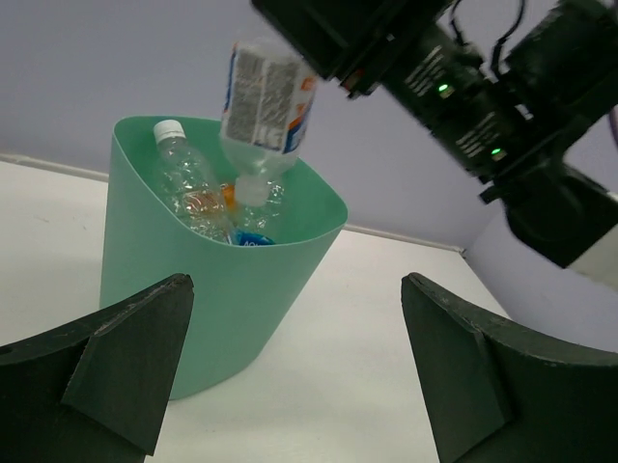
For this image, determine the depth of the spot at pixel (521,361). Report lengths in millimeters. 66 mm
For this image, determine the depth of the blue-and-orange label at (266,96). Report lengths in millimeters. 298 mm
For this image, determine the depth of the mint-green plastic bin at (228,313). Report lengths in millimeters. 341 mm
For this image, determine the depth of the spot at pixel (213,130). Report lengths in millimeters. 441 mm
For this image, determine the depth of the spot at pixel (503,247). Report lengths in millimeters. 1030 mm
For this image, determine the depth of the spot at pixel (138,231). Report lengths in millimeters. 305 mm
